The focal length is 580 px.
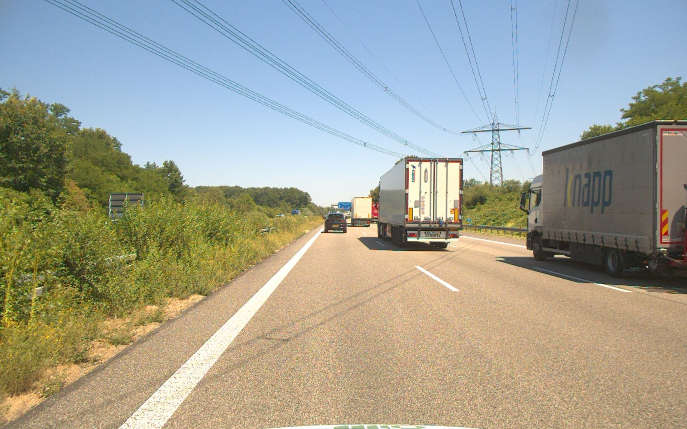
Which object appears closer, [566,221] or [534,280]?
[534,280]

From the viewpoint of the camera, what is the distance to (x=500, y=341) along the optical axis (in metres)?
7.15

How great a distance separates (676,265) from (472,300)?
17.9 ft

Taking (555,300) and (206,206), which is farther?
(206,206)

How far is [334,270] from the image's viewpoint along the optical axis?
1628cm

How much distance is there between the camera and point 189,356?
623 centimetres

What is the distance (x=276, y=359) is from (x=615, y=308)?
251 inches

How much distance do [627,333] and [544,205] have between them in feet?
44.8

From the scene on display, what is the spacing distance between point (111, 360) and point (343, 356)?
2.43 m

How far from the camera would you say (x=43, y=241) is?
7.06 m

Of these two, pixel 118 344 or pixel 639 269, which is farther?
pixel 639 269

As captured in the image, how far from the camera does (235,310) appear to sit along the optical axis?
9249 millimetres

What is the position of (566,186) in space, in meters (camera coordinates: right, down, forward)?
(6.91, -0.74, 18.32)

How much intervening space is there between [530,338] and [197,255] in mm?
7657

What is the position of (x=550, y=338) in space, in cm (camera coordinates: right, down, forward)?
(255, 154, 732)

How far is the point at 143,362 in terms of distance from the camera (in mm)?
5895

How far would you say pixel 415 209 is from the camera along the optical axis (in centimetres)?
2476

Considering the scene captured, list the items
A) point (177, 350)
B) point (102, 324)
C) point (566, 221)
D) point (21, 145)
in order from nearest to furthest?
point (177, 350), point (102, 324), point (566, 221), point (21, 145)

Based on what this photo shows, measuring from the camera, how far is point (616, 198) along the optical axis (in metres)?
15.2

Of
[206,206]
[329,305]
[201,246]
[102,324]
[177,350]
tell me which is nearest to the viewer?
[177,350]

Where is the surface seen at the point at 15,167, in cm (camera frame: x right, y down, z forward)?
(-2898, -361, 5015)

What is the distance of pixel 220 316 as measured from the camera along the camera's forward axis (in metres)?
8.72

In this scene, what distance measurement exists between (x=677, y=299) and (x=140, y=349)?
979 centimetres
